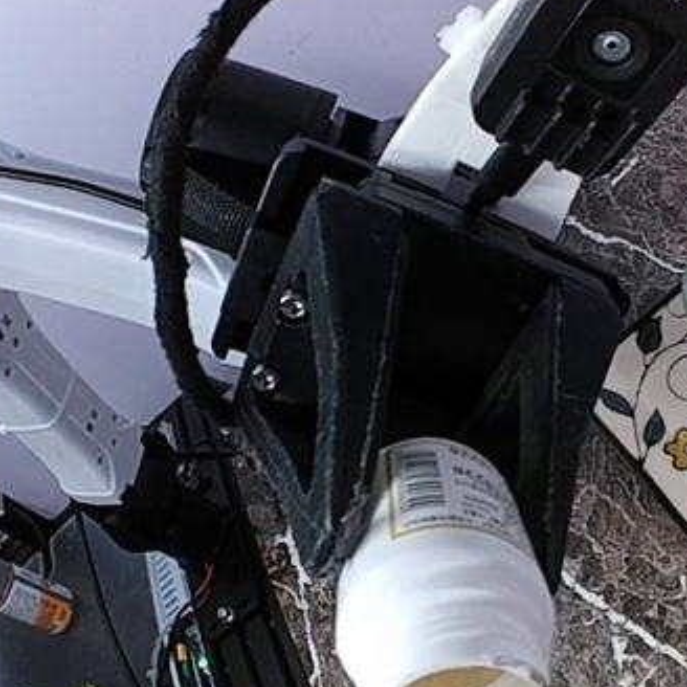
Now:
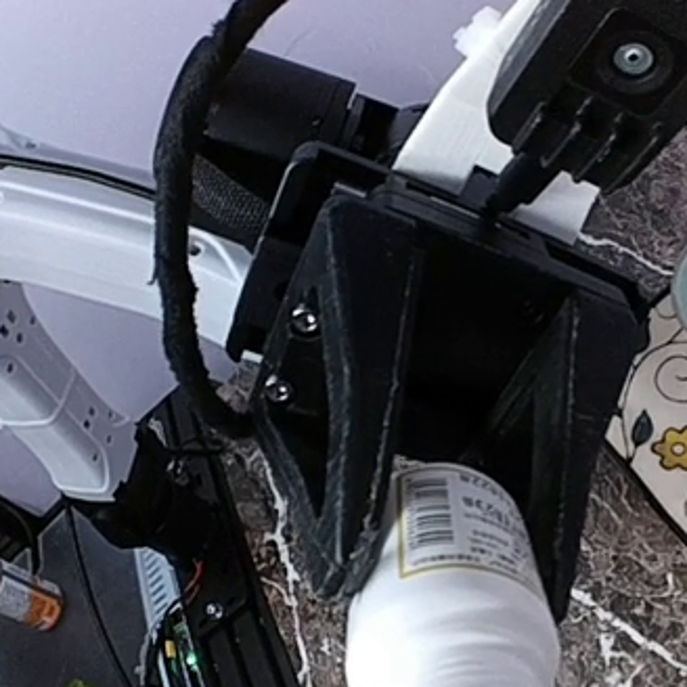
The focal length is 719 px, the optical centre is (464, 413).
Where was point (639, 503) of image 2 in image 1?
[652, 504]
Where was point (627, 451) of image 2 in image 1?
[639, 452]
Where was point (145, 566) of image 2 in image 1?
[156, 570]
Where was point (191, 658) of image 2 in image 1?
[203, 662]
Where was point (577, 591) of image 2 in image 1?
[588, 593]
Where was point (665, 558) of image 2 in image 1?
[678, 560]
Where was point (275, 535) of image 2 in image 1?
[285, 537]
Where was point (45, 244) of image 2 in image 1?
[47, 250]
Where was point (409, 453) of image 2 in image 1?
moved
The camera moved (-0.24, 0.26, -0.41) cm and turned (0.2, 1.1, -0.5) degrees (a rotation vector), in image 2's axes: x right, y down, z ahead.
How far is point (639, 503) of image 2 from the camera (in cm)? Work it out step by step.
Same point in image 1: (652, 504)
Lens distortion: small
Corrected for the turn = (652, 504) rotated by (-0.2, -1.1, 0.5) degrees = (637, 508)
Shift in y = 508 - 503 = 5 px, too small to triangulate
Depth ~ 45.1 cm
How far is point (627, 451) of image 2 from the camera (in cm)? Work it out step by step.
Same point in image 1: (639, 452)
Lens distortion: small
Corrected for the turn = (639, 452) rotated by (-0.2, -1.1, 0.5) degrees = (624, 456)
Shift in y = 456 - 451 = 5 px, too small to triangulate
Depth ~ 45.8 cm
